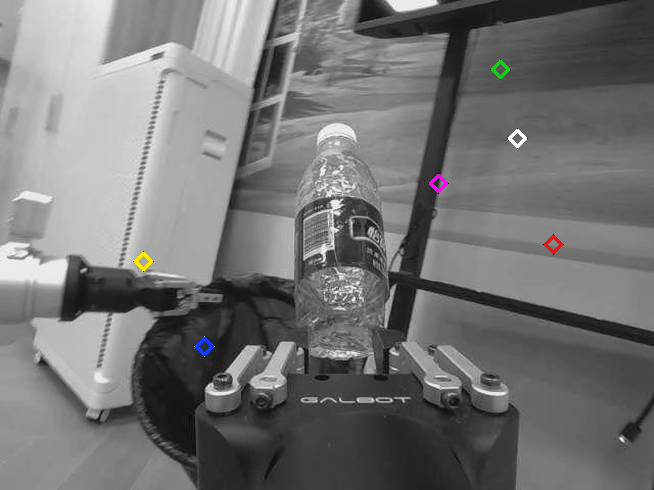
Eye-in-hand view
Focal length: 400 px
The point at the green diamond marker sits 100.3 cm from the camera.
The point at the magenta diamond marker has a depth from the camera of 94.1 cm.
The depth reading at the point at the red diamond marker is 87.3 cm.
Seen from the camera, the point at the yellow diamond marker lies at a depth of 108.4 cm.
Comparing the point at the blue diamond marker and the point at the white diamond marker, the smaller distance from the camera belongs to the point at the blue diamond marker.
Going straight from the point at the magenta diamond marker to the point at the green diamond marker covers 35.0 cm.
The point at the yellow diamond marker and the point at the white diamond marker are 100.7 cm apart.
